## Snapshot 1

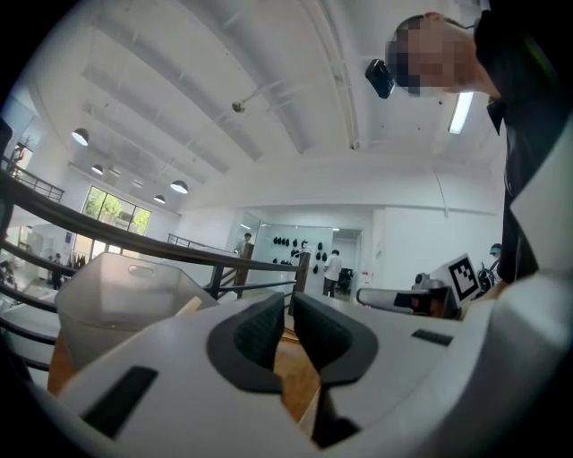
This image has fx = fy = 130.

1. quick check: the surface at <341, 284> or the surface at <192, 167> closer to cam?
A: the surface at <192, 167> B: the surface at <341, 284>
A: the surface at <192, 167>
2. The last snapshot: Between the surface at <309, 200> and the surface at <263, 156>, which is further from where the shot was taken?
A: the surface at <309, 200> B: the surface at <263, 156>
B: the surface at <263, 156>
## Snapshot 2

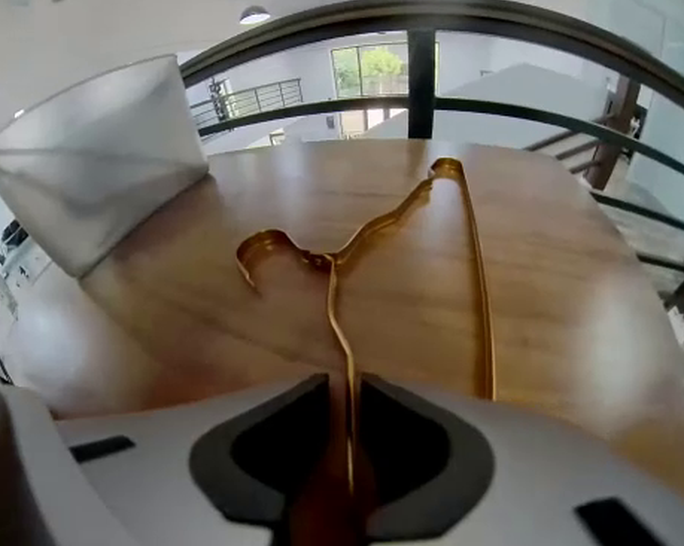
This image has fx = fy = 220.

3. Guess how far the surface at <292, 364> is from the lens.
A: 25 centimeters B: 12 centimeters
B: 12 centimeters
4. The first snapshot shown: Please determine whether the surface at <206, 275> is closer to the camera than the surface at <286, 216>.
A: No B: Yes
B: Yes
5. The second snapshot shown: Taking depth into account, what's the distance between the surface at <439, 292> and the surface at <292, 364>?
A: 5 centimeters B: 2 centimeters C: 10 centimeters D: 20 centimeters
C: 10 centimeters
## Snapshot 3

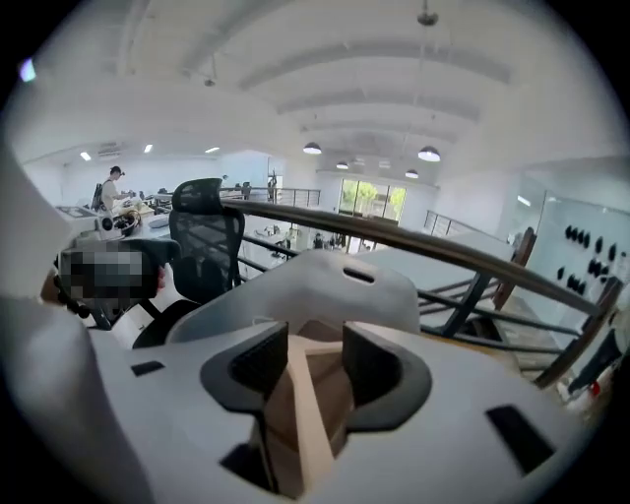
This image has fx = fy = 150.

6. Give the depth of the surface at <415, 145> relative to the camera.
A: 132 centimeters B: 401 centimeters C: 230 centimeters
B: 401 centimeters
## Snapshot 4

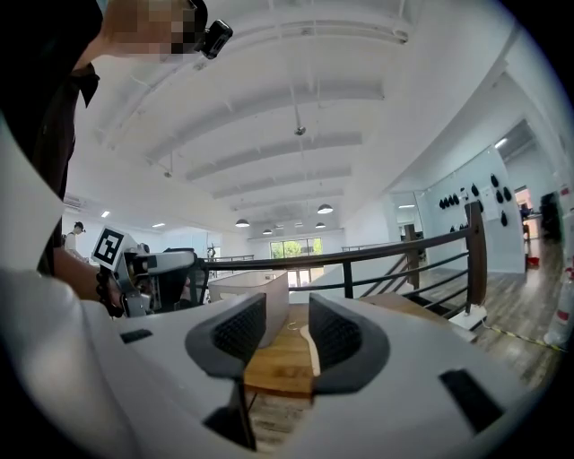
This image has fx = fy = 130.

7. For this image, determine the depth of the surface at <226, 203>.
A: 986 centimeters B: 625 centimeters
B: 625 centimeters
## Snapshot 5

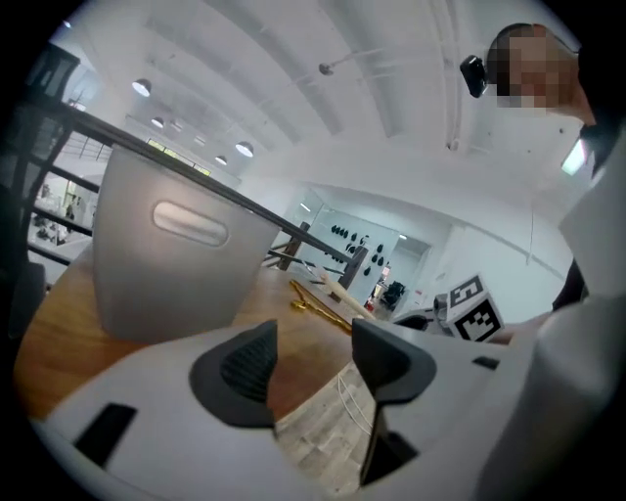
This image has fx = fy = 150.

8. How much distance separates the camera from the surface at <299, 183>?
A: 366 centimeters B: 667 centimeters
A: 366 centimeters
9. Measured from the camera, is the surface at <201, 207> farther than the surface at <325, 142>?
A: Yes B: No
B: No
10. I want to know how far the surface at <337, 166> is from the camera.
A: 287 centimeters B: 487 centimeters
A: 287 centimeters
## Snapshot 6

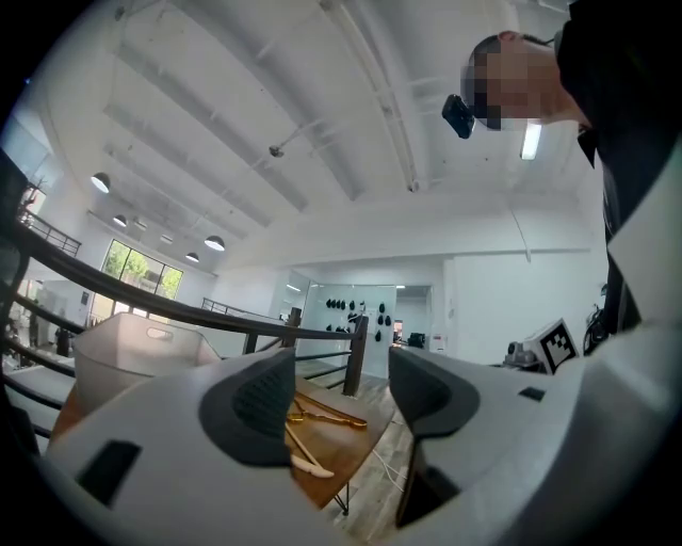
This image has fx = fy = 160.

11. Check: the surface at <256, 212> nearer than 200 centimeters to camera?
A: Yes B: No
B: No
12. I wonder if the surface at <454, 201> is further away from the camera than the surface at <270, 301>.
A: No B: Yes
A: No
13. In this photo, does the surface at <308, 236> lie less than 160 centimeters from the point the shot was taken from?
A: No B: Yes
A: No
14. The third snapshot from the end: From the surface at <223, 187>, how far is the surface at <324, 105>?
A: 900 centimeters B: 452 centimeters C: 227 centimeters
B: 452 centimeters
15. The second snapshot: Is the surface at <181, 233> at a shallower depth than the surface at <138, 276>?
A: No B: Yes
A: No
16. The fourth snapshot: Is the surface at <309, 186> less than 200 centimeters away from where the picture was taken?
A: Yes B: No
B: No
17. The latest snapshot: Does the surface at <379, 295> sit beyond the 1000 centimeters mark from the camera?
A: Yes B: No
B: No
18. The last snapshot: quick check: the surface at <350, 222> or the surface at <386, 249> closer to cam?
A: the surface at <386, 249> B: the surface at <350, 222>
A: the surface at <386, 249>
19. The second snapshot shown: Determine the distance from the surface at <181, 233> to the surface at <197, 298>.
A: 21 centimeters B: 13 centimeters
B: 13 centimeters
